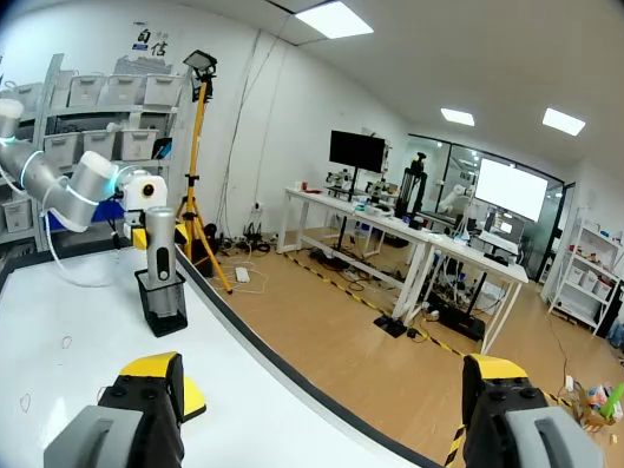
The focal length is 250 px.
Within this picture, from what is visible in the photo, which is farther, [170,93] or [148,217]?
[170,93]

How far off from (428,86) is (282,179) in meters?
2.653

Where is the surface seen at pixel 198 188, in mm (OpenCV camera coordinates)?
(-1175, -490, 2370)

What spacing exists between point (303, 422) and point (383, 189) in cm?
279.0

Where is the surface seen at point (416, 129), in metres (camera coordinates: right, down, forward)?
(2.439, -2.527, 5.147)

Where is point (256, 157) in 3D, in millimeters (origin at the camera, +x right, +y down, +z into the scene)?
(-652, -902, 2778)

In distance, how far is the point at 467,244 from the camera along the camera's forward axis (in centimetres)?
165.8

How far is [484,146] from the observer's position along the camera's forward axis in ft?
13.912

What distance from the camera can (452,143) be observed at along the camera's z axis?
469.0cm

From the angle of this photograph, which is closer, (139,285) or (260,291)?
(139,285)

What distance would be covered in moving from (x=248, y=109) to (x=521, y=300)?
176.74 inches

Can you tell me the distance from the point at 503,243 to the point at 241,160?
2684 millimetres

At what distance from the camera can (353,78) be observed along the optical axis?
11.505 feet

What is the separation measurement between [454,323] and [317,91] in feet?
10.828

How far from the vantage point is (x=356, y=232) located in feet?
13.182

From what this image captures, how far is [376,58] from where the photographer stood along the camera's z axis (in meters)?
2.667

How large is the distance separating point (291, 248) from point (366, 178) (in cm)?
176.8

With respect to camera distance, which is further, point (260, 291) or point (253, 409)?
point (260, 291)

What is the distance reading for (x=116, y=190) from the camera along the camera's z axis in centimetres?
38.5

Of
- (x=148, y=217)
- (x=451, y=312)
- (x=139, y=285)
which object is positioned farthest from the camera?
(x=451, y=312)

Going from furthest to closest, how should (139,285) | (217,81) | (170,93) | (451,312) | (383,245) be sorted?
(383,245), (217,81), (451,312), (170,93), (139,285)

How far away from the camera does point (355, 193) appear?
294.0 centimetres

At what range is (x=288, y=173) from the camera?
3.199 meters
